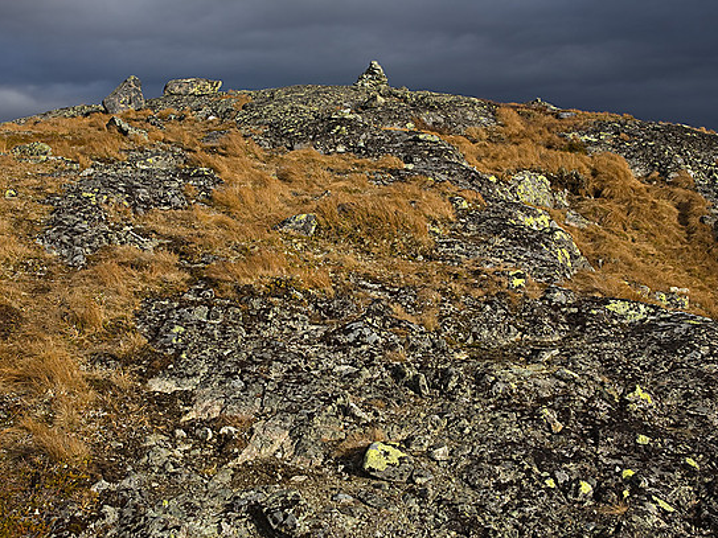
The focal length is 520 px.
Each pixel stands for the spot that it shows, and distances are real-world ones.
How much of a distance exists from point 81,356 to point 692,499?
11.3 meters

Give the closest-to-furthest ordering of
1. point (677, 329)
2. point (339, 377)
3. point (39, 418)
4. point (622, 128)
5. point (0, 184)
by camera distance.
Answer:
point (39, 418), point (339, 377), point (677, 329), point (0, 184), point (622, 128)

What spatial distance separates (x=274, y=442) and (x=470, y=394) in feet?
13.5

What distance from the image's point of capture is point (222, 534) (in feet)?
24.5

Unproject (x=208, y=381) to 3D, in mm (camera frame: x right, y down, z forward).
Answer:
(-3052, 2255, 10569)

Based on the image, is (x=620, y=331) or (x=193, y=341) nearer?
(x=193, y=341)

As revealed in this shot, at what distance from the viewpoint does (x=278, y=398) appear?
10.3 meters

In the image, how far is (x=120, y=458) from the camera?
8.41 m

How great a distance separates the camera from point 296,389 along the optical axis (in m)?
10.6

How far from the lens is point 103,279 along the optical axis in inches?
523

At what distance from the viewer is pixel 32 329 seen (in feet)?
36.3

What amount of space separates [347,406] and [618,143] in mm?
31378

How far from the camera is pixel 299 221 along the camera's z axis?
60.5ft

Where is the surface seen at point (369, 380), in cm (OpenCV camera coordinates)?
(22, 235, 1119)

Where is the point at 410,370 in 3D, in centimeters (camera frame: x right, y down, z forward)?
(112, 221, 1150)

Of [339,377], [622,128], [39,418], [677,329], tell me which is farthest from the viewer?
[622,128]

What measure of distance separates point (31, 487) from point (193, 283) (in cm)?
693

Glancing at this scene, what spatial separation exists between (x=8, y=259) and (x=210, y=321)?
618 centimetres

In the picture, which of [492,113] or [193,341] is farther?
[492,113]

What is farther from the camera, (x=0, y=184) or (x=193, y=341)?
(x=0, y=184)

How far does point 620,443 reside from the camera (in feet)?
31.6

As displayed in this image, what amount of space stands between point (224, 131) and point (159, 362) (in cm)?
2678

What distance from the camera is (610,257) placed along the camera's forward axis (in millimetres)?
21933
